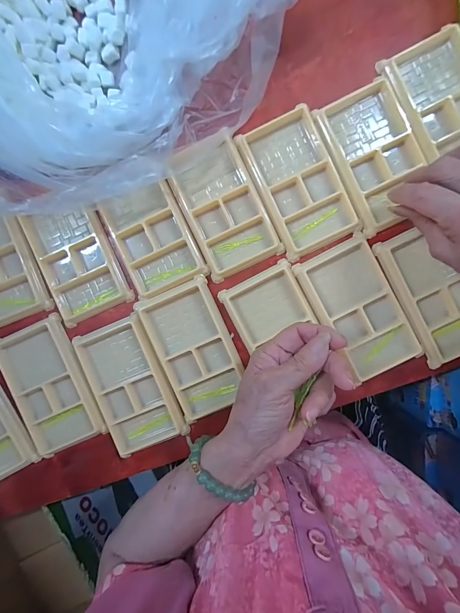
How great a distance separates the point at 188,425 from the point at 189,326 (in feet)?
0.348

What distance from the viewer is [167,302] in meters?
0.298

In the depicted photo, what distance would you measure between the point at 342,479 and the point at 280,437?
0.113 meters

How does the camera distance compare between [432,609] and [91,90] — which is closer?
[432,609]

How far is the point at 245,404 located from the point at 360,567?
0.473 ft

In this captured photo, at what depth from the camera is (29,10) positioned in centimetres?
28.4

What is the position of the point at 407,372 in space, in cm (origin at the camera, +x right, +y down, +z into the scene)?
(18.5, 6.8, 29.9)

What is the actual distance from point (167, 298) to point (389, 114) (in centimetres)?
28.9

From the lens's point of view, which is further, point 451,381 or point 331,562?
point 451,381

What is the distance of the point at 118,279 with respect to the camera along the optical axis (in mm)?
298

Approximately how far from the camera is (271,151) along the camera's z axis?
0.297 m

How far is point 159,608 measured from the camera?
22.0cm

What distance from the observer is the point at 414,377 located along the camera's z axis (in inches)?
11.72

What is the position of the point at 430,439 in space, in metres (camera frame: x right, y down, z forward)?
(0.408, 0.271, 0.584)

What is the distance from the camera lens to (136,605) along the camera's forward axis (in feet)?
0.725

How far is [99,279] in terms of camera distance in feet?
1.019

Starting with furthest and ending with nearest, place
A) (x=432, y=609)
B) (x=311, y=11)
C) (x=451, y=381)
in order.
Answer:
1. (x=451, y=381)
2. (x=311, y=11)
3. (x=432, y=609)

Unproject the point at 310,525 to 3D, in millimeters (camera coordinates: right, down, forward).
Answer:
(68, 186, 245)

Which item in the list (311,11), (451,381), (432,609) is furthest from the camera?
(451,381)

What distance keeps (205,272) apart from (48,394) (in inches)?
8.24

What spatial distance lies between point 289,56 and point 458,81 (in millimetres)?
167

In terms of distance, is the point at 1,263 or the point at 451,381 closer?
the point at 1,263

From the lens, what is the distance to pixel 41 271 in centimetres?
30.4
